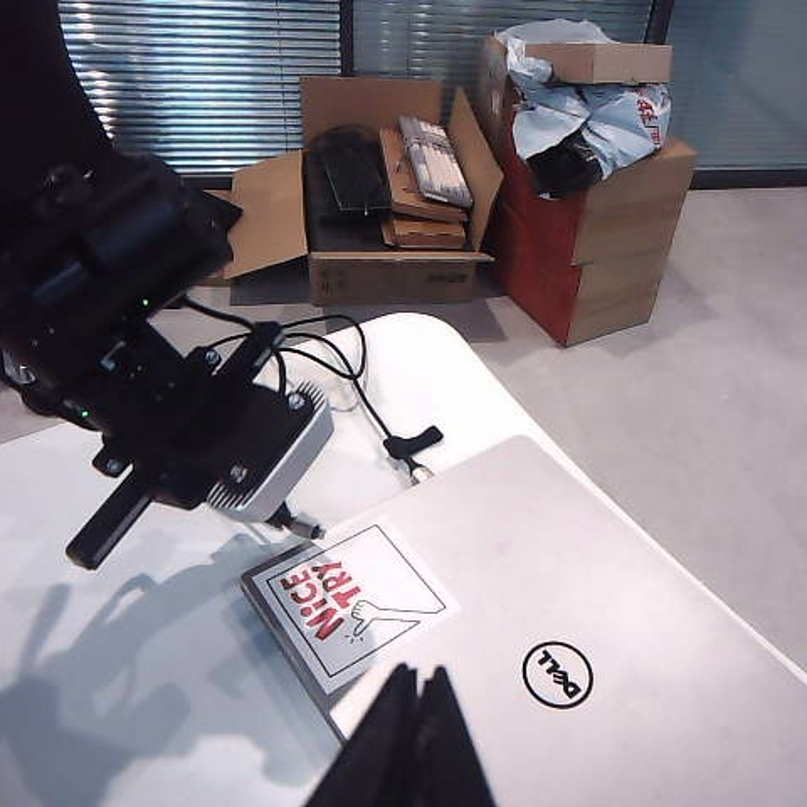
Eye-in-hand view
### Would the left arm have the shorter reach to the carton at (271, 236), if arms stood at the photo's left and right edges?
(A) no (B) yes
(B) yes

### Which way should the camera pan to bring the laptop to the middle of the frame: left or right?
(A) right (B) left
(A) right

